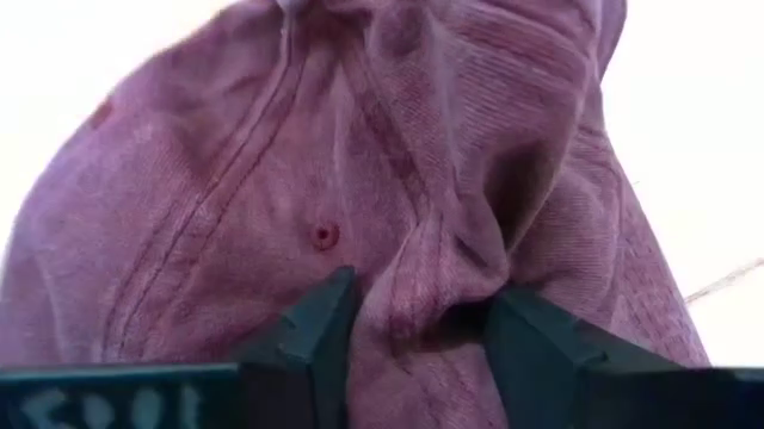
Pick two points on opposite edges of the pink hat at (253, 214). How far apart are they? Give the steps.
Actual span ≈ 17.9 cm
Edge pixels: (20, 214), (642, 214)
Span in the image = 642 - 20 = 622 px
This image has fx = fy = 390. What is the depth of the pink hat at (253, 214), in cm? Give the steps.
Depth = focal length × actual span / span in the image = 390 × 17.9 / 622 = 11.2 cm
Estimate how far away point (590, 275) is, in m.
0.095
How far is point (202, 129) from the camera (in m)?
0.114
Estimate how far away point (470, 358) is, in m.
0.097
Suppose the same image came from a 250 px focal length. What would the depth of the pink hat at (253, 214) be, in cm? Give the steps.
Depth = focal length × actual span / span in the image = 250 × 17.9 / 622 = 7.2 cm
